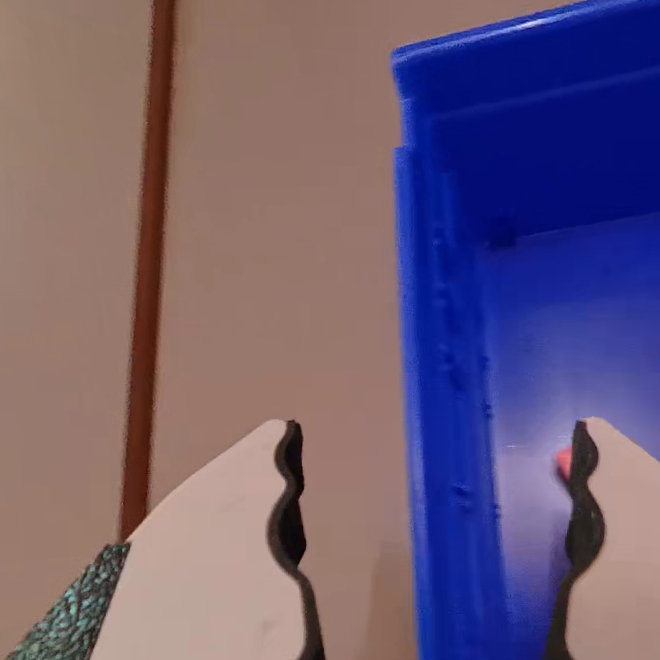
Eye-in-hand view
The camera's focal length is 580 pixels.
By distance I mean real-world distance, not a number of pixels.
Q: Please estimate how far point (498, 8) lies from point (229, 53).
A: Measured in 3D, the distance from point (498, 8) to point (229, 53) is 0.15 m.
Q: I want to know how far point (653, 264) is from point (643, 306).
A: A string stretched from point (653, 264) to point (643, 306) would measure 0.02 m.
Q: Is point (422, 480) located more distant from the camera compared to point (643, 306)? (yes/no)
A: No.
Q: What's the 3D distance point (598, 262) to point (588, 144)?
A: distance from point (598, 262) to point (588, 144) is roughly 0.05 m
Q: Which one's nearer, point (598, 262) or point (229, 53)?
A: Looking at point (598, 262) and point (229, 53), the camera sits closer to point (598, 262).
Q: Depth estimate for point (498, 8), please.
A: Point (498, 8) lies at roughly 0.34 m from the camera.
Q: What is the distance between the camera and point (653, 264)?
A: Measured from the camera, point (653, 264) is 0.25 m away.
